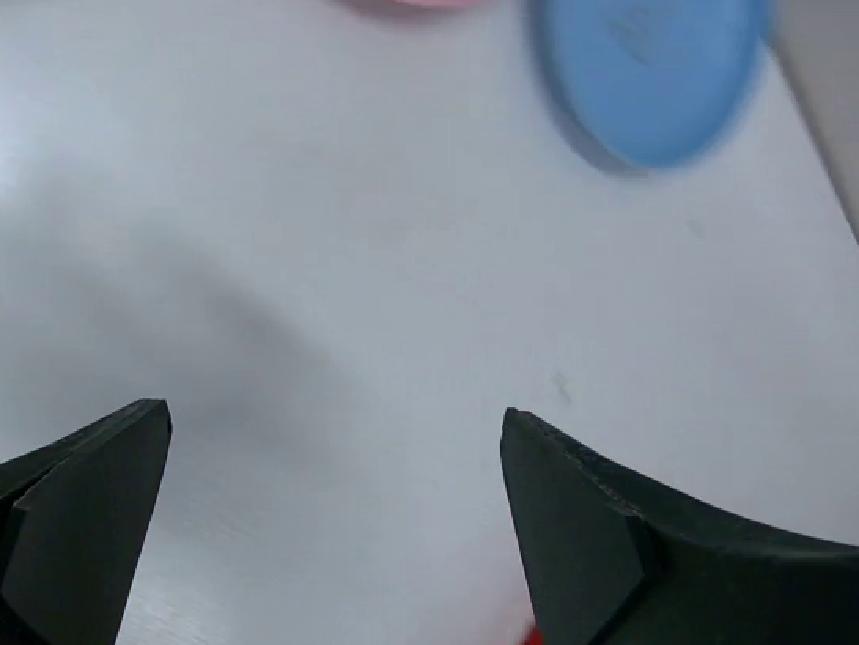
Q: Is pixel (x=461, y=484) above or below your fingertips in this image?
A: Below.
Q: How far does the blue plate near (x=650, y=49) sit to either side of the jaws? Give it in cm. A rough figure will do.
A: 19 cm to the right.
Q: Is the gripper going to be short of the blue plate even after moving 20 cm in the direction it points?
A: Yes.
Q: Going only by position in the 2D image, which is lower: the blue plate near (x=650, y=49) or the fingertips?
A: The fingertips.
